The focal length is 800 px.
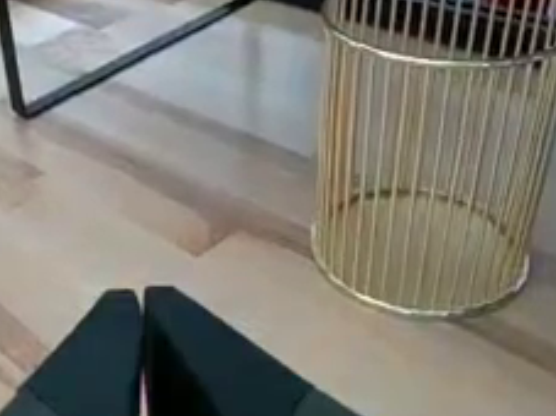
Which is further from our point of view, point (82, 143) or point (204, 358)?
point (82, 143)

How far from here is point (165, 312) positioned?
3.73 inches

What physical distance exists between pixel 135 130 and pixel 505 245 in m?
0.194

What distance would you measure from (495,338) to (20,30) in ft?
1.216

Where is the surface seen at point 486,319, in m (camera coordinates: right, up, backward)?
(0.071, -0.040, -0.312)

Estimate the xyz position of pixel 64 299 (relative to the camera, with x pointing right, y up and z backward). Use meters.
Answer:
(-0.085, -0.037, -0.311)

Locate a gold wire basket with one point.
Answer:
(444, 138)

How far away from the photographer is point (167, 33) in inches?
20.22

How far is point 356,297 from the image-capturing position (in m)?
0.317

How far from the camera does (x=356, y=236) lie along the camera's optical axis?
310 mm

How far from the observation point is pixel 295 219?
1.172 ft

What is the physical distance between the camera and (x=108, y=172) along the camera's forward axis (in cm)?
38.5

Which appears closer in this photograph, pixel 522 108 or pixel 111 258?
pixel 522 108

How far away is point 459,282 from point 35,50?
0.316 meters

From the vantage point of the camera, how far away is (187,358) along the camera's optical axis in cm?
8.2

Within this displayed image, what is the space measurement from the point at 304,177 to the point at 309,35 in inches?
6.09

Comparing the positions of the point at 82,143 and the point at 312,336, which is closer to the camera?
the point at 312,336

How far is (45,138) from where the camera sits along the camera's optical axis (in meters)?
0.410
